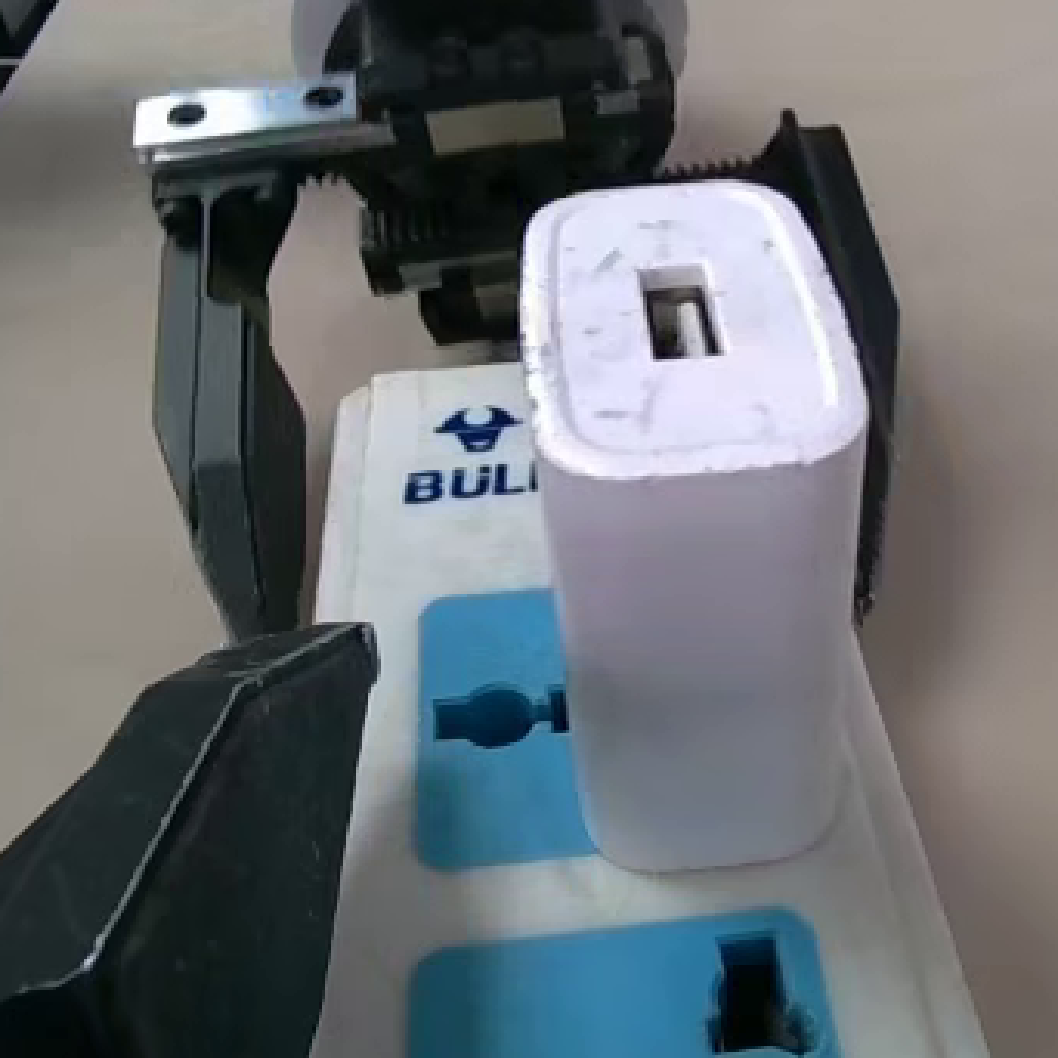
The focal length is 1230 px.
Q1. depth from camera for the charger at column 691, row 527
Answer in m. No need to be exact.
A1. about 0.09 metres

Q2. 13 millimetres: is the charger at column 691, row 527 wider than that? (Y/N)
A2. Y

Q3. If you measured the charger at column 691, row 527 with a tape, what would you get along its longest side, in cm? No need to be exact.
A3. about 6 centimetres

